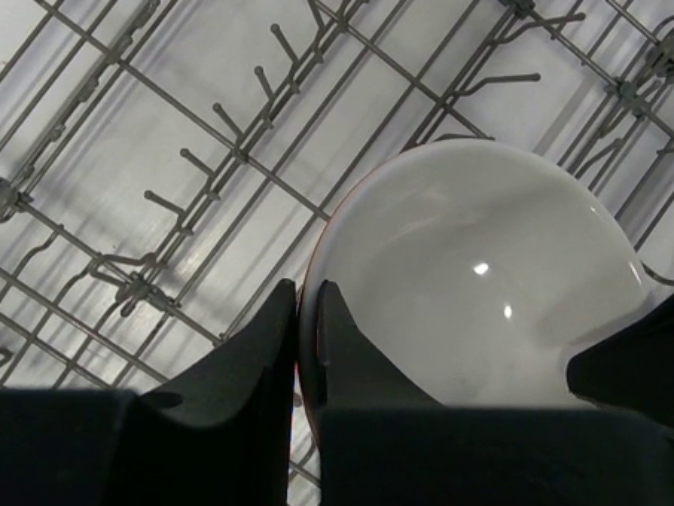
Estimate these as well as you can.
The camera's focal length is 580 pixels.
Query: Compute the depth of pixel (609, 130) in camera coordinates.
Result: 40.2 cm.
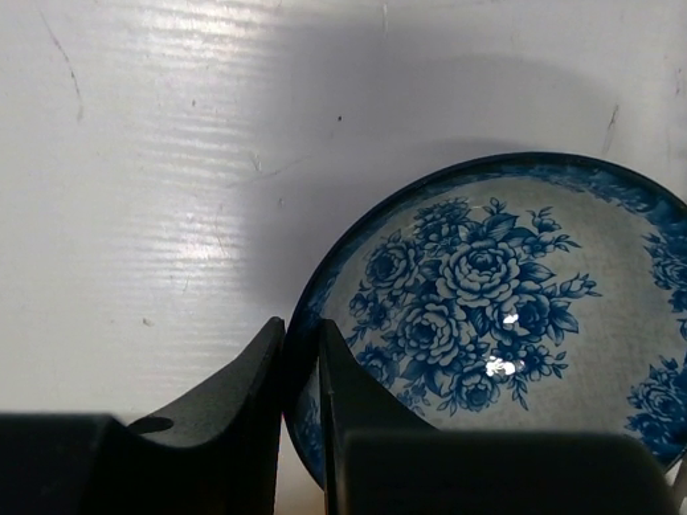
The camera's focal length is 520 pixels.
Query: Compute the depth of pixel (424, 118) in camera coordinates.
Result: 16.7 cm.
